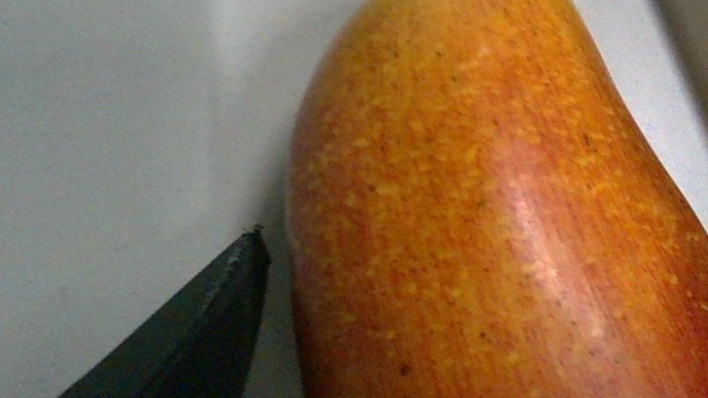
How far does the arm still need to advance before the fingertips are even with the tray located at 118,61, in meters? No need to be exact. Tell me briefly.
Approximately 0.04 metres.
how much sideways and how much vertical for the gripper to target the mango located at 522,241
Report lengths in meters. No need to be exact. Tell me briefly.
I'd say 0.00 metres to the right and 0.03 metres up.
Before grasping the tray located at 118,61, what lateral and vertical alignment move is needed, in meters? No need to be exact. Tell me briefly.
You'd go 0.08 metres to the left and 0.02 metres up.
